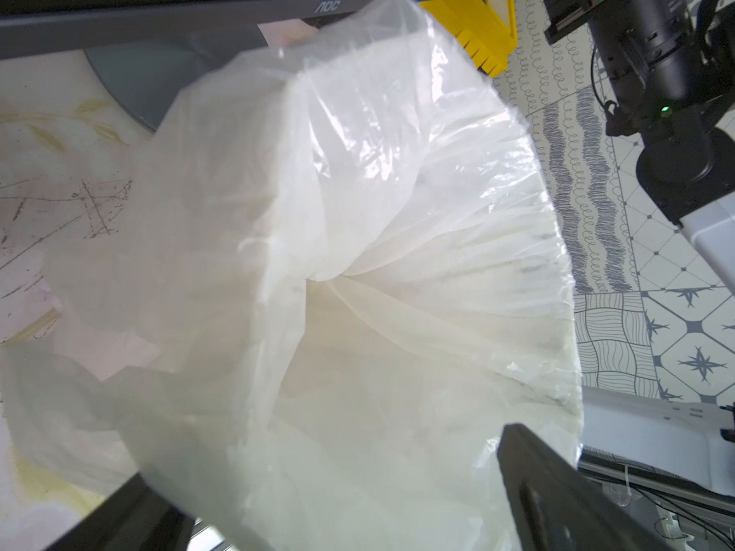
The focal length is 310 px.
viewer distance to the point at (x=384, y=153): 4.1 inches.
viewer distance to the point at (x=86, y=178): 10.4 inches.
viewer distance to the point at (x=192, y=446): 2.6 inches.
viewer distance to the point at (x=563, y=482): 2.9 inches.
